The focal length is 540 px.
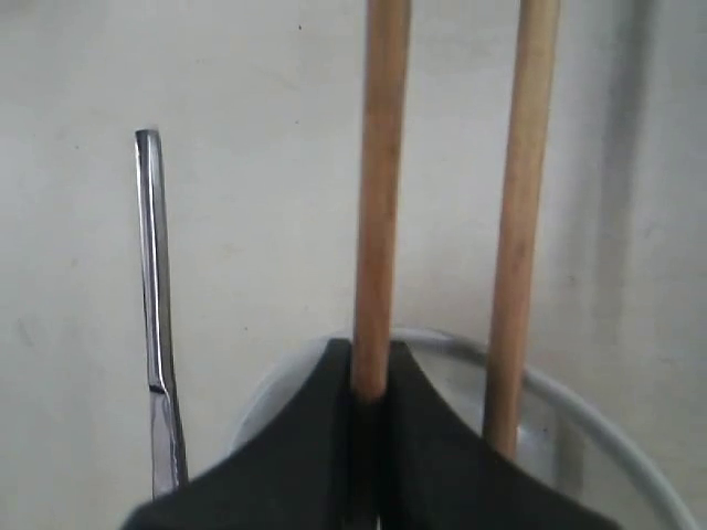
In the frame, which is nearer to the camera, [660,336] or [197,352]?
[660,336]

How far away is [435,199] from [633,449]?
0.295 feet

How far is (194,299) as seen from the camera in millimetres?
230

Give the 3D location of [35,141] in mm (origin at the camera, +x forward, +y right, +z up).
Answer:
(270, -156, 50)

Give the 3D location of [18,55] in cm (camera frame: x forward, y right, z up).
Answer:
(27.0, -16.5, 9.2)

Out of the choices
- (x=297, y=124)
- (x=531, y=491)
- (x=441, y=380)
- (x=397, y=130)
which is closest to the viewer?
(x=531, y=491)

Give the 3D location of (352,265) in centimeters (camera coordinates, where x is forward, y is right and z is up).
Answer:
(19.1, 0.0, -0.8)

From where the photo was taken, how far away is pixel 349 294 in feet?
0.63

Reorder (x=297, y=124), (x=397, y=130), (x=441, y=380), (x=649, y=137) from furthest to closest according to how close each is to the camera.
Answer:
(x=297, y=124) > (x=441, y=380) > (x=649, y=137) > (x=397, y=130)

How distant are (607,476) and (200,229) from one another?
16.7cm

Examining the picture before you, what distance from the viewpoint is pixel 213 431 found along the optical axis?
23.2cm

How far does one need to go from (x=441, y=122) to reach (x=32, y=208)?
21.8 cm

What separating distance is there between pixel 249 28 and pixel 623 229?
0.15m

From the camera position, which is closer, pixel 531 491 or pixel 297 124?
pixel 531 491

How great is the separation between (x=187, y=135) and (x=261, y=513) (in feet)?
0.63

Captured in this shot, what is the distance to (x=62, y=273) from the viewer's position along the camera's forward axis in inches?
10.65

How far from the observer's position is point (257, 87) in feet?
0.67

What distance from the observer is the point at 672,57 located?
0.462ft

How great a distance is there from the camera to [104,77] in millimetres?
242

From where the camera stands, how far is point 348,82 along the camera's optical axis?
0.18 metres

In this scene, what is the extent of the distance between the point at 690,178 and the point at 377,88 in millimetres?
100

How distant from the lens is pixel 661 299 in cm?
14.8

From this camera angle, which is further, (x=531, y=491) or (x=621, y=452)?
(x=621, y=452)
